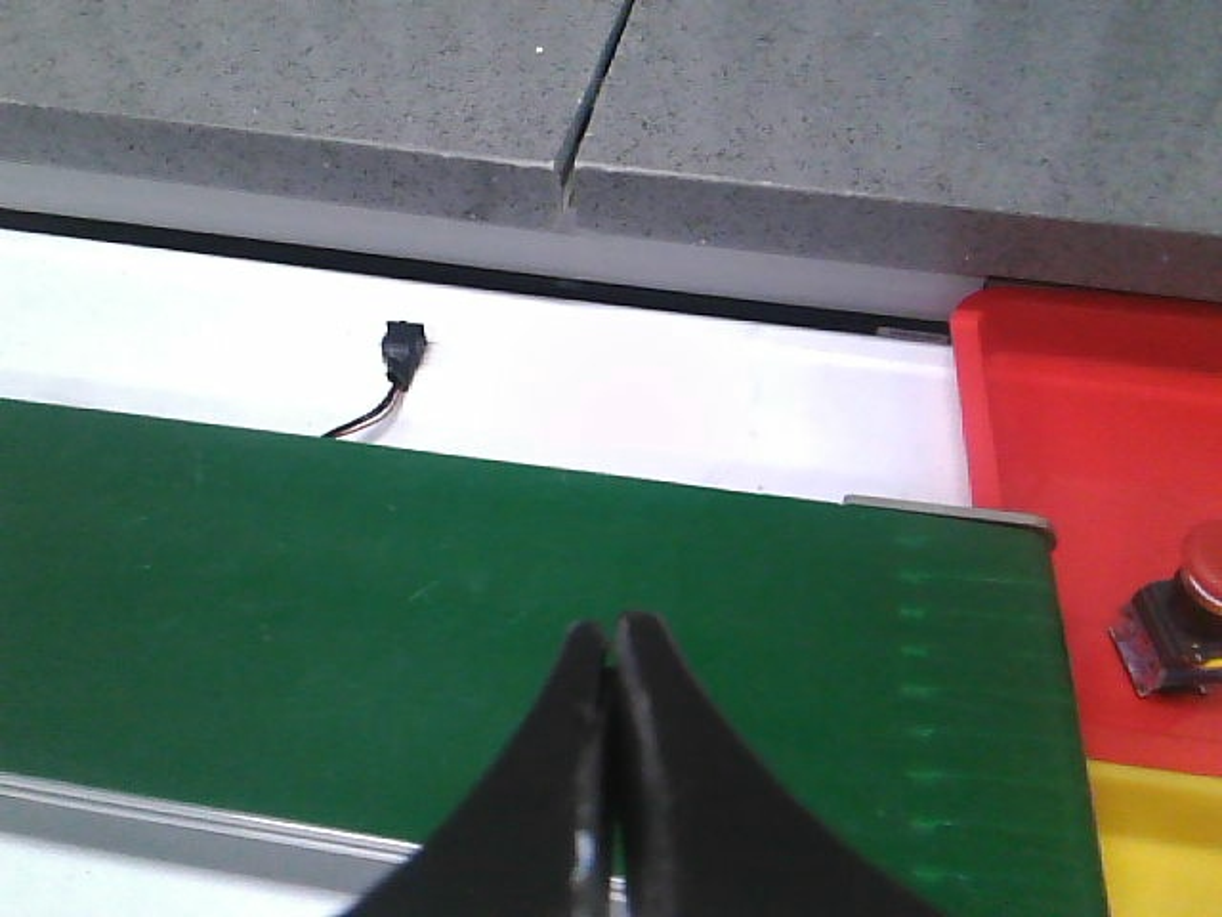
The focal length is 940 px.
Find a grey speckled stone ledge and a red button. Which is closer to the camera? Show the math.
Grey speckled stone ledge: pixel (1037, 142), depth ≈ 47.7 cm
Red button: pixel (1203, 545), depth ≈ 34.4 cm
Comparison: 34.4 < 47.7
Closer: red button
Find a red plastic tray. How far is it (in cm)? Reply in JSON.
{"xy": [1089, 390], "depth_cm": 49.5}
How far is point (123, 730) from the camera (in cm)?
30.7
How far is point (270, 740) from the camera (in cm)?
30.5
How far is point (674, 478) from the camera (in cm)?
46.0
